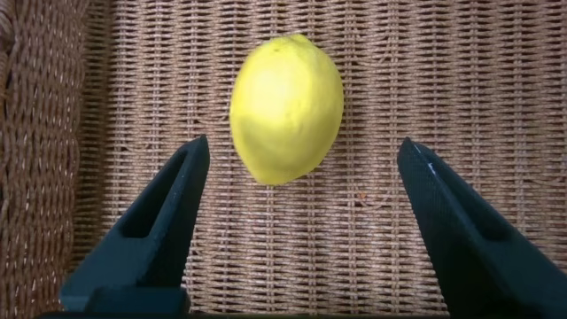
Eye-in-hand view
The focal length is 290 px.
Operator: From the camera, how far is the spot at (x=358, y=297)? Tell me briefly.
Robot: About 0.193 metres.
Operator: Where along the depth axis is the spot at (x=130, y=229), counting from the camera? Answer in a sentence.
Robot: Its depth is about 0.080 metres.
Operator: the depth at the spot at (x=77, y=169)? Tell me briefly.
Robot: 0.211 metres from the camera.
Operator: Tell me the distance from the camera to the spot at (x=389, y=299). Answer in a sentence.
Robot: I'd say 0.192 metres.
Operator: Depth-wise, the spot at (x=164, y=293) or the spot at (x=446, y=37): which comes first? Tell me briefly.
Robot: The spot at (x=164, y=293), by the look of it.
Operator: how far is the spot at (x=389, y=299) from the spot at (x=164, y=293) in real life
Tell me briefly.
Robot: Somewhere around 0.175 metres.
